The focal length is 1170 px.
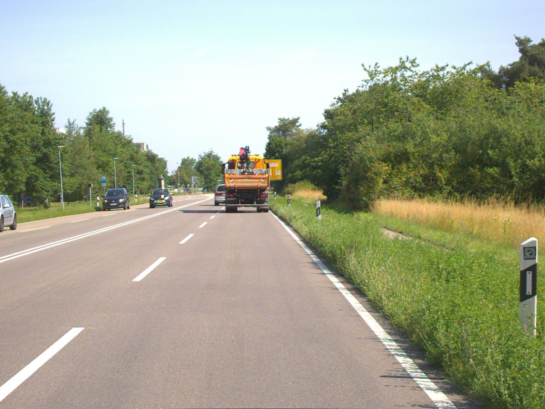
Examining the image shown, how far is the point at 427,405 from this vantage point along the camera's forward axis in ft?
26.7

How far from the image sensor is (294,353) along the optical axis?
10.6 metres

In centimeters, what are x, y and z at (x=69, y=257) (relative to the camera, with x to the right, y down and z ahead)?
(-416, 109, 2395)

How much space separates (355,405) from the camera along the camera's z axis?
8082 millimetres

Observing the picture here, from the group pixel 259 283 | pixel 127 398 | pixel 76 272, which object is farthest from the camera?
pixel 76 272

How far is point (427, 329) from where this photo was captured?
11145 mm

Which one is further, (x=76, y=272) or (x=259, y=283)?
(x=76, y=272)

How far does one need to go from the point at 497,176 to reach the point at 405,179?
14.7 ft

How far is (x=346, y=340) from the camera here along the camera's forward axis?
1159cm

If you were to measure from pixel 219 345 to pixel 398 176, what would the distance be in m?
47.1

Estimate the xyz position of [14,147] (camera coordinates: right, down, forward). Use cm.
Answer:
(-1727, -380, 7777)

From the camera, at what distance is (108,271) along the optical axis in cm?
1995

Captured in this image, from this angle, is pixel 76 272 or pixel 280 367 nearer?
pixel 280 367

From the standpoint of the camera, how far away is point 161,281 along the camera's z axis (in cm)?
1847

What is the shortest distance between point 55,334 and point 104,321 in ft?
4.15

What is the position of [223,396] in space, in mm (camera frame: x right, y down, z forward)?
(-350, 1376, 8435)

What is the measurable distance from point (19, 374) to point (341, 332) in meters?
3.90

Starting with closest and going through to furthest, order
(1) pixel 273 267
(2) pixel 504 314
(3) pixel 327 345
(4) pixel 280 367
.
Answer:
(4) pixel 280 367 → (2) pixel 504 314 → (3) pixel 327 345 → (1) pixel 273 267

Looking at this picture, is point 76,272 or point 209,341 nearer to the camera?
point 209,341

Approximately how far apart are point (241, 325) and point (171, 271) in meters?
7.52

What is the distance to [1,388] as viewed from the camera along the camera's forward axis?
28.4ft

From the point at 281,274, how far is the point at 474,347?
10754 millimetres

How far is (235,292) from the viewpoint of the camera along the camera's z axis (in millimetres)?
16443
